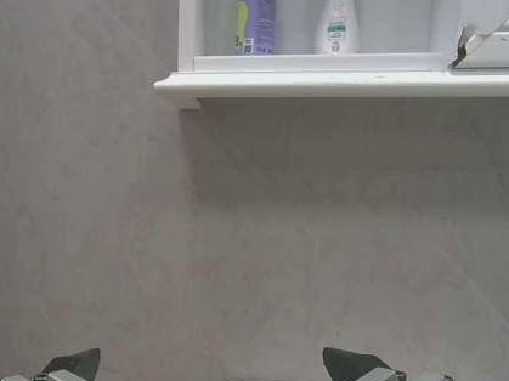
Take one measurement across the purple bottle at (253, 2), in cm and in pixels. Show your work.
True size ≈ 4.1 cm
Opposite edges: (238, 2), (274, 3)
Apparent size = √((274 - 238)² + (3 - 2)²) = 36 px
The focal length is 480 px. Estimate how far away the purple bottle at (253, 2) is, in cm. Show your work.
Distance from the camera = focal length × true size / apparent size = 480 × 4.1 / 36 = 54.7 cm
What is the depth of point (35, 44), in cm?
64.9
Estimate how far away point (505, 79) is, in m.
0.450
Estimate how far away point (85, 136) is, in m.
0.656
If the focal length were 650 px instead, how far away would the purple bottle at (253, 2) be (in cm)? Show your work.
Distance from the camera = focal length × true size / apparent size = 650 × 4.1 / 36 = 74.0 cm
